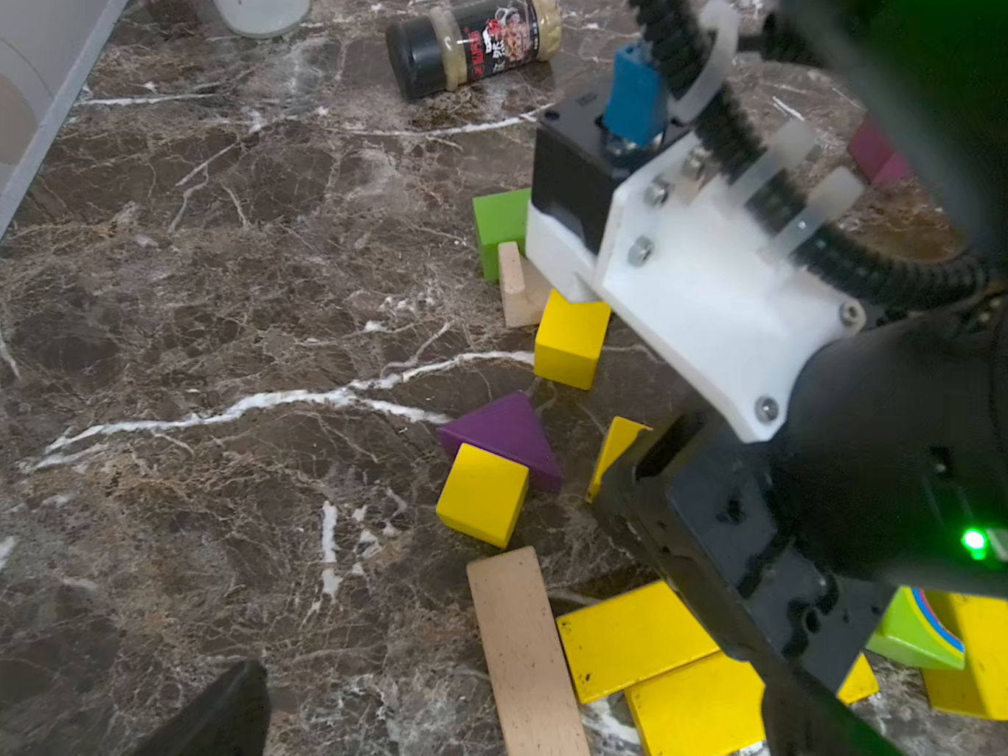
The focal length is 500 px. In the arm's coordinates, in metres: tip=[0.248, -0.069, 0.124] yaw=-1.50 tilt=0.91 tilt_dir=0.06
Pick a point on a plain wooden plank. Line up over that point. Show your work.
Plain wooden plank: at (532, 688)
Where the gripper would land: (512, 672)
Offset right in the image ≈ 0.007 m
Offset up in the image ≈ -0.005 m
Image right, in the arm's axes = (cos(yaw), sin(yaw)) = (cos(-1.50), sin(-1.50)) = (0.071, -0.997)
Image up, in the arm's axes = (-sin(yaw), cos(yaw)) = (0.997, 0.071)
Move = offset right · image right + offset up · image up = 0.007 · (0.071, -0.997) + (-0.005) · (0.997, 0.071) = (-0.004, -0.007) m
Goal = tip + move = (0.248, -0.069) + (-0.004, -0.007) = (0.244, -0.076) m
Distance to move = √((-0.004)² + (-0.007)²) = 0.008 m
Lined up before moving (within 0.02 m)? 0.008 < 0.02, so yes
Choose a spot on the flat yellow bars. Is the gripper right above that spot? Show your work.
Flat yellow bars: at (691, 702)
Where the gripper would land: (512, 672)
Offset right in the image ≈ 0.066 m
Offset up in the image ≈ -0.010 m
Image right, in the arm's axes = (cos(yaw), sin(yaw)) = (cos(-1.50), sin(-1.50)) = (0.071, -0.997)
Image up, in the arm's axes = (-sin(yaw), cos(yaw)) = (0.997, 0.071)
Move = offset right · image right + offset up · image up = 0.066 · (0.071, -0.997) + (-0.010) · (0.997, 0.071) = (-0.005, -0.067) m
Goal = tip + move = (0.248, -0.069) + (-0.005, -0.067) = (0.243, -0.136) m
Distance to move = √((-0.005)² + (-0.067)²) = 0.067 m
Lined up (within 0.02 m)? 0.067 ≥ 0.02, so no
